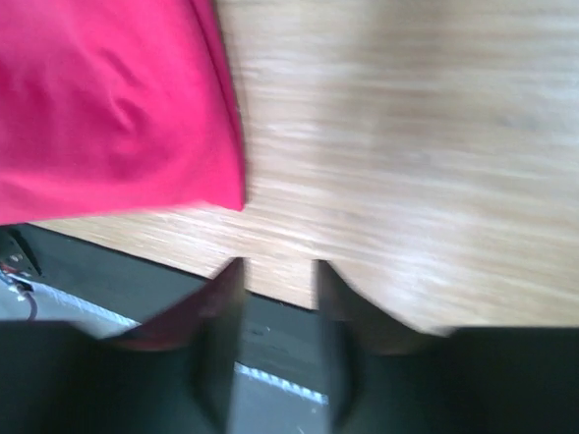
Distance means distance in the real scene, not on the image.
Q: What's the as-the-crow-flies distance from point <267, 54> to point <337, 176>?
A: 2.6 inches
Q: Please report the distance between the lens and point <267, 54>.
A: 6.8 inches
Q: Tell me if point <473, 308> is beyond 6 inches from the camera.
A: yes
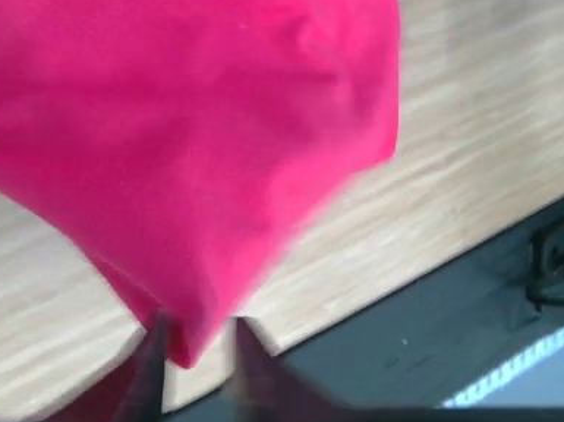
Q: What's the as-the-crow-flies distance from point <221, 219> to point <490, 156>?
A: 7.7 inches
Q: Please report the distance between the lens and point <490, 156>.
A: 13.8 inches
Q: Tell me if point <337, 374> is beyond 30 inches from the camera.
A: no
